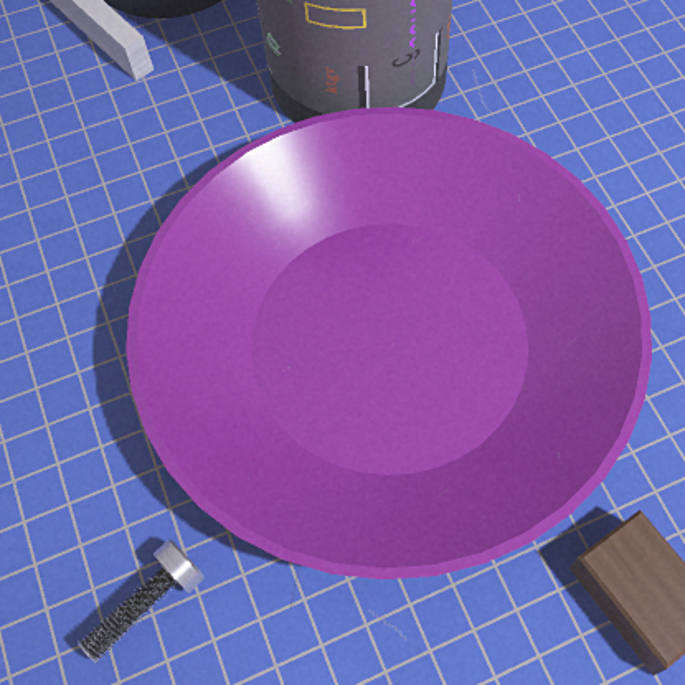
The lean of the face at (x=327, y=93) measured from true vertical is 0°.
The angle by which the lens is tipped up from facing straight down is 25°.
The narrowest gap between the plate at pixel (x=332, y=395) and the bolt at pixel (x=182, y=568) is 1.5 centimetres.
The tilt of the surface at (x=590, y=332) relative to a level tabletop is 36°.
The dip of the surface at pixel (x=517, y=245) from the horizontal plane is 27°.
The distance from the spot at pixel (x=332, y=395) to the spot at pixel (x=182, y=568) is 6.9 centimetres.
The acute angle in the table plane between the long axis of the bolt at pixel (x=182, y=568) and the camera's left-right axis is 44°.
